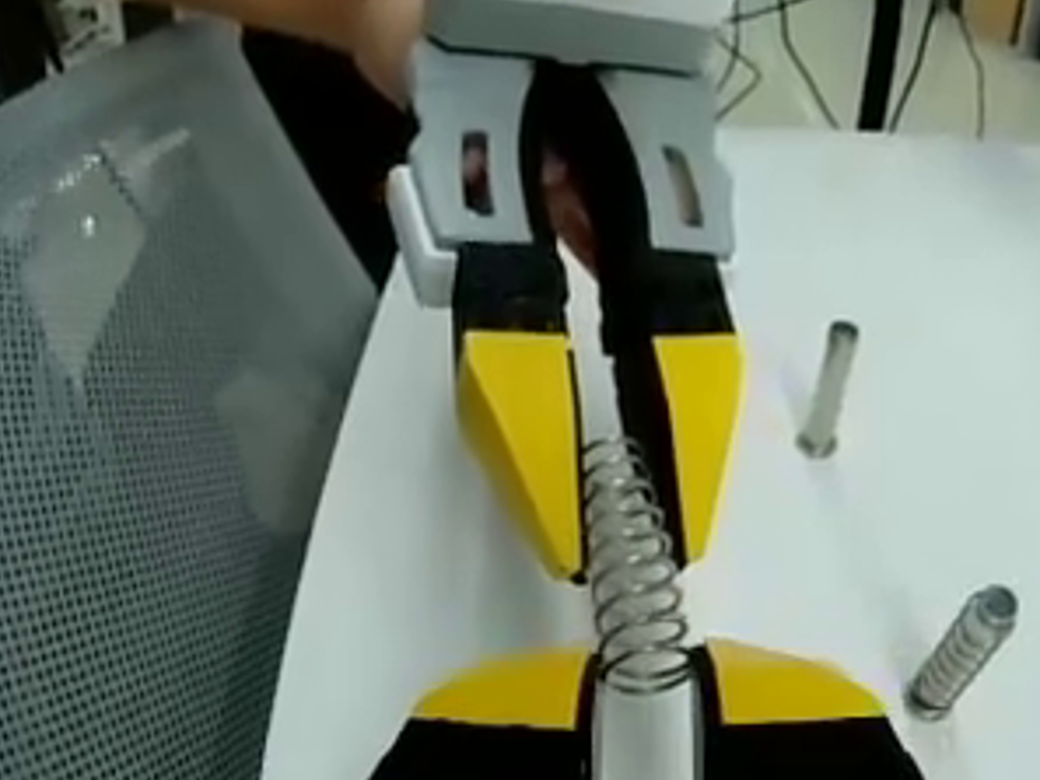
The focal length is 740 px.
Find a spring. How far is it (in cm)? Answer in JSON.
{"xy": [628, 540], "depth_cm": 13.3}
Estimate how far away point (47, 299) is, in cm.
19.5
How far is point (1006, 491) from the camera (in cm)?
27.1
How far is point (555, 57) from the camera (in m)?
0.184
